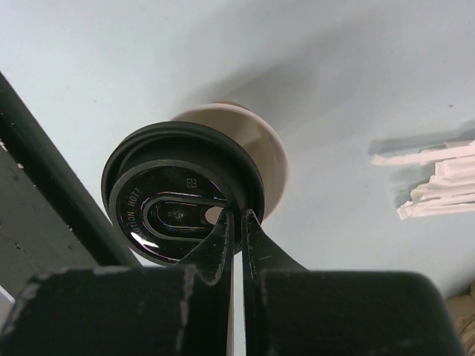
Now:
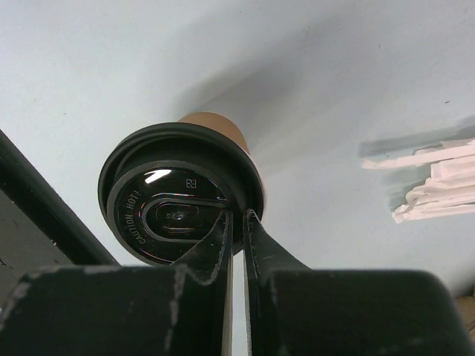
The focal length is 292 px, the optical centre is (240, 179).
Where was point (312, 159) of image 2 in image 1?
[325, 155]
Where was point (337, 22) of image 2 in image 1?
[354, 28]
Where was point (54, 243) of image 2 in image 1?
[70, 229]
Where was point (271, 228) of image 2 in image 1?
[282, 221]
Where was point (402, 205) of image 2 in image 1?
[407, 202]
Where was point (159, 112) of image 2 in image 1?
[185, 103]
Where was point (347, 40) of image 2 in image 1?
[363, 44]
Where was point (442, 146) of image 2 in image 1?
[446, 146]
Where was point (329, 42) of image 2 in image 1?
[347, 45]
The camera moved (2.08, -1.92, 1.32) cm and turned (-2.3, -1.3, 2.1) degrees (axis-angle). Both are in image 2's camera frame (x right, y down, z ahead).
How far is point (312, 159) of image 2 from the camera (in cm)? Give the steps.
In image 1: (325, 155)
Lens distortion: small
Without the rotation = (325, 155) rotated by (2.3, 1.3, -2.1) degrees = (331, 140)
Shift in x = 331 - 312 = 19 px
Pixels from centre = 331 - 240 = 91 px
Depth = (focal length · move right - pixels from centre · move ahead) / shift = (292 · 2.08 - 91 · 1.32) / 19 = (607.36 - 120.12) / 19 = 487.24 / 19 = 25.6 cm
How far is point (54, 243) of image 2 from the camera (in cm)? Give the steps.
In image 1: (70, 229)
Lens distortion: small
Without the rotation = (70, 229) rotated by (2.3, 1.3, -2.1) degrees = (81, 222)
Shift in x = 81 - 54 = 27 px
Pixels from centre = 81 - 240 = -159 px
Depth = (focal length · move right - pixels from centre · move ahead) / shift = (292 · 2.08 - (-159) · 1.32) / 27 = (607.36 - (-209.88)) / 27 = 817.24 / 27 = 30.3 cm
